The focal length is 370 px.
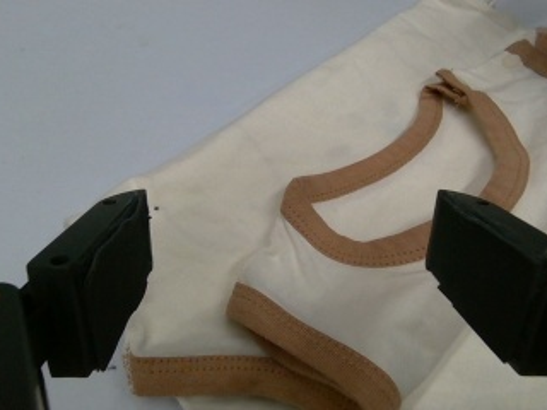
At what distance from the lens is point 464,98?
0.657 ft

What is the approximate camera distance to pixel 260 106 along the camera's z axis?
0.187 metres

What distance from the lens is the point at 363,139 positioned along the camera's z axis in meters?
0.183

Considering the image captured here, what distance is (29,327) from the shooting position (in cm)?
6.0

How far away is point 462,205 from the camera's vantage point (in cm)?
8.7

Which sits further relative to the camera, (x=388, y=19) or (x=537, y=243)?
(x=388, y=19)

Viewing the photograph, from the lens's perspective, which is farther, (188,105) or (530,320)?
(188,105)

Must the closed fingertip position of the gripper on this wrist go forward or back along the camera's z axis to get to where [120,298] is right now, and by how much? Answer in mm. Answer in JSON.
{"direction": "back", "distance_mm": 34}

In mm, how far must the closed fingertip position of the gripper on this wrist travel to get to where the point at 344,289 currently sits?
49

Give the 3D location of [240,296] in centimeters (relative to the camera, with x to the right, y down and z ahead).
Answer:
(-1.2, 3.3, 13.4)

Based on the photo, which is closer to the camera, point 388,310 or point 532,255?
point 532,255

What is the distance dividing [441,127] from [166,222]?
0.476 ft

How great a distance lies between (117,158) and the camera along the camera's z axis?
0.166 meters

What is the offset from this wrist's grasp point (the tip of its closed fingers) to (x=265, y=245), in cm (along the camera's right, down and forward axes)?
(-1.0, 1.4, 3.9)

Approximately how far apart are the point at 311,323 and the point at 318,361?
1.2cm

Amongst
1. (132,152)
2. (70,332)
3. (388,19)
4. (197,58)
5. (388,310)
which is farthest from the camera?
(388,19)

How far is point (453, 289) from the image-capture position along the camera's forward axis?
0.275ft

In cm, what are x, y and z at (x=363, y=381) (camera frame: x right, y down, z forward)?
(2.7, 5.4, 11.2)

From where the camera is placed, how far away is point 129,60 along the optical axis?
0.197m

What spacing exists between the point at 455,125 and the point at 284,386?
154 mm

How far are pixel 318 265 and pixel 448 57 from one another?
160mm

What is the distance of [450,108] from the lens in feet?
0.656

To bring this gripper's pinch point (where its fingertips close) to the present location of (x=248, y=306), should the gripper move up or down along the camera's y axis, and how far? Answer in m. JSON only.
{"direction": "down", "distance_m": 0.034}

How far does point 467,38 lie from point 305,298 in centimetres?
20.2

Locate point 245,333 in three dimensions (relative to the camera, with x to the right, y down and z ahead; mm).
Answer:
(-10, 46, 133)

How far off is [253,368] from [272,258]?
1.60 inches

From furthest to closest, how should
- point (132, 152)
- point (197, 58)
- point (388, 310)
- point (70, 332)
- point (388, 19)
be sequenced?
point (388, 19) → point (197, 58) → point (132, 152) → point (388, 310) → point (70, 332)
